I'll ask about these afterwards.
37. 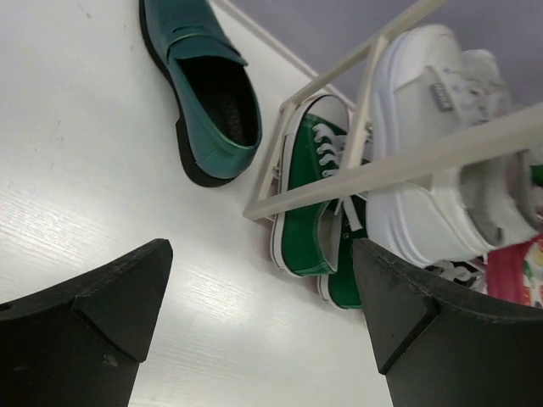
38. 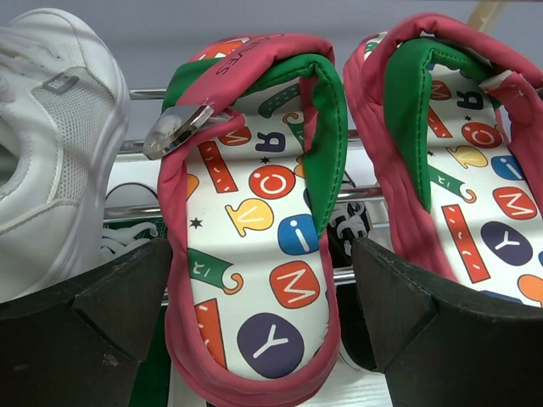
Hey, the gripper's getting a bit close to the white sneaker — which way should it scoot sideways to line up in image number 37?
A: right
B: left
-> A
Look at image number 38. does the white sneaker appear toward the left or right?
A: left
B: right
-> A
